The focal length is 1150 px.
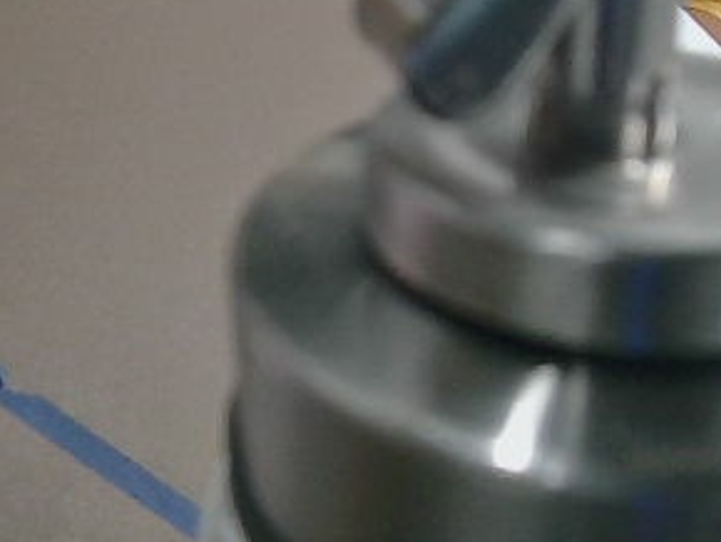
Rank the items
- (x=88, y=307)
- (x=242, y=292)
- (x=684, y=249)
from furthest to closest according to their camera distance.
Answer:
(x=88, y=307), (x=242, y=292), (x=684, y=249)

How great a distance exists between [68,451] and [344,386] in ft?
0.54

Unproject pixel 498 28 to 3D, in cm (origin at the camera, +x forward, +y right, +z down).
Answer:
(15.6, 1.9, -3.3)

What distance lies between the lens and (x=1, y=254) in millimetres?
339

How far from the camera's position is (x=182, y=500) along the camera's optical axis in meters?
0.34

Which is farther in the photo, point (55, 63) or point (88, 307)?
point (55, 63)

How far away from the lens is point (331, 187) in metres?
0.22

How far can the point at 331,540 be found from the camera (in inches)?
7.27

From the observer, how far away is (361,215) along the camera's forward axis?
20.4 cm

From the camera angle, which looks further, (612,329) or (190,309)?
(190,309)

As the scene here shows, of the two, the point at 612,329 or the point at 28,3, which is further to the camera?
the point at 28,3

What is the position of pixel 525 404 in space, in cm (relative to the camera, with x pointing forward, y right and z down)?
(17.0, 2.4, 2.0)

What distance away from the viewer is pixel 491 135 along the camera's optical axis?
192 millimetres

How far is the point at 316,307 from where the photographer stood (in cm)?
19.1

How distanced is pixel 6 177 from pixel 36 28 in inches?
2.85

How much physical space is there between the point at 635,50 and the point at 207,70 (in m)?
0.30

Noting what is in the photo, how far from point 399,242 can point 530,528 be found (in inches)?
1.99

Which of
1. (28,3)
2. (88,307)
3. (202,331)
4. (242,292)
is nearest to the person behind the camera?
(242,292)

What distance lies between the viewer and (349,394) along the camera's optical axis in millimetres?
176

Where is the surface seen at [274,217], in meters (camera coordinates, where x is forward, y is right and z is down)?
(0.216, -0.016, -0.010)

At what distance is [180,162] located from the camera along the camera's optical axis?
1.355ft

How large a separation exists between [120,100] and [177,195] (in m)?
0.04

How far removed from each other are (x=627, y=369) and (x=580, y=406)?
0.01 meters
